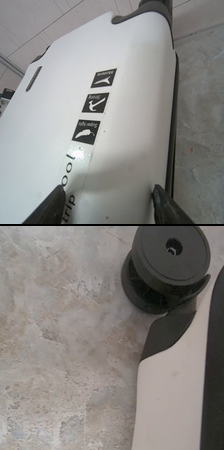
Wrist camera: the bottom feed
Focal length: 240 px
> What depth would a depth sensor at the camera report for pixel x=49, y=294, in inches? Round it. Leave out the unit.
7
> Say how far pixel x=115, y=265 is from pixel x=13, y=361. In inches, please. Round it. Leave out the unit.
4
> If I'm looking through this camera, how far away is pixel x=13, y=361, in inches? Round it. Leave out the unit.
6
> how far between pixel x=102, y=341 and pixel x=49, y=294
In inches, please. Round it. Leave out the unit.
2
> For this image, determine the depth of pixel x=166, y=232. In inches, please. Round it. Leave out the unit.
7
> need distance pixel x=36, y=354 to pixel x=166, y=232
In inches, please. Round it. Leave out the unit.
5
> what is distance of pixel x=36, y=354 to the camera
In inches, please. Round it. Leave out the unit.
7
